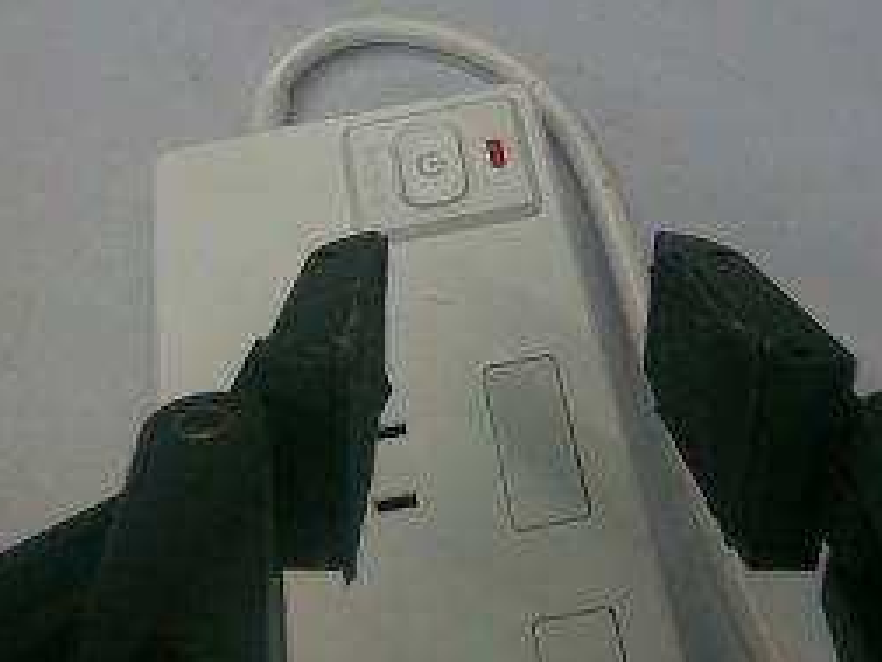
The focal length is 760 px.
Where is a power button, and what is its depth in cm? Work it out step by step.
Pixel: (428, 145)
Edge pixels: (399, 172), (465, 159)
Apparent size = sqrt((465 - 399)^2 + (172 - 159)^2) = 67 px
Real size: about 1.4 cm
Distance = focal length * real size / apparent size = 760 * 1.4 / 67 = 15.9 cm
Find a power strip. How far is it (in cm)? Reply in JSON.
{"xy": [509, 572], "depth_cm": 12.8}
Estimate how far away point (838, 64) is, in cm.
19.0
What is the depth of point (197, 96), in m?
0.202
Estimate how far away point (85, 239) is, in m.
0.187
